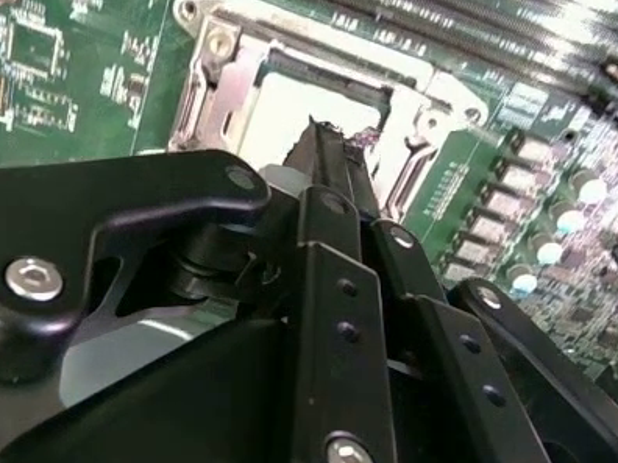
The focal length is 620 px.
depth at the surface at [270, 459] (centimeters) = 6.7
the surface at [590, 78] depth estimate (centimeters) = 18.6
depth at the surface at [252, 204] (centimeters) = 10.7
